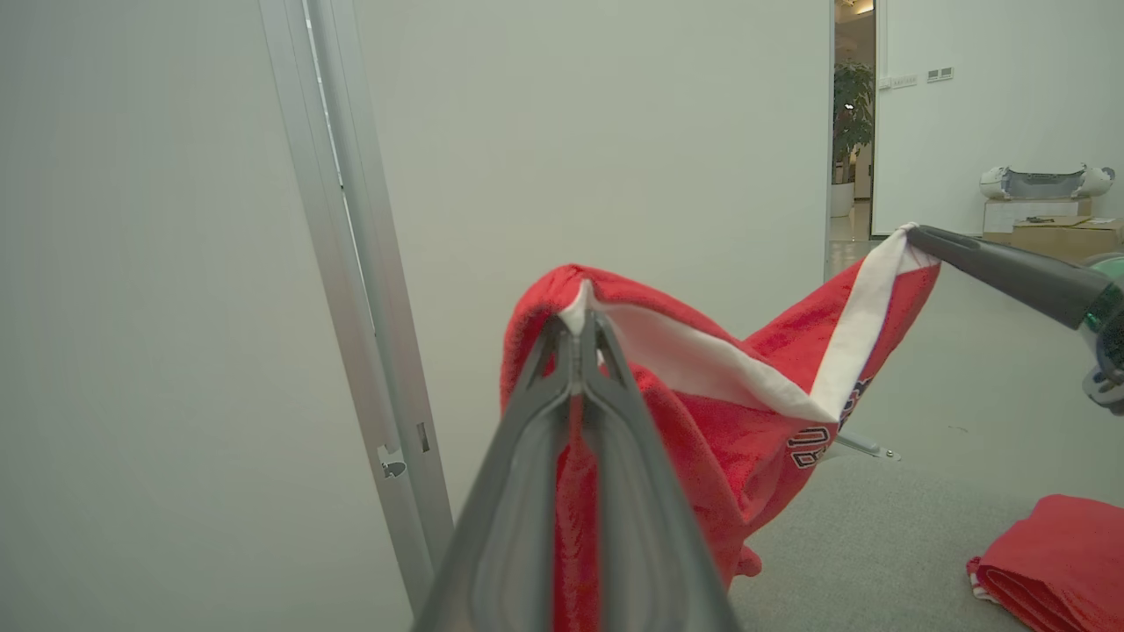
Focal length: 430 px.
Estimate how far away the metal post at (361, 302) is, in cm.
39.3
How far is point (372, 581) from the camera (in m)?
0.44
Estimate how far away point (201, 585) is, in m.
0.34
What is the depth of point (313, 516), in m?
0.40
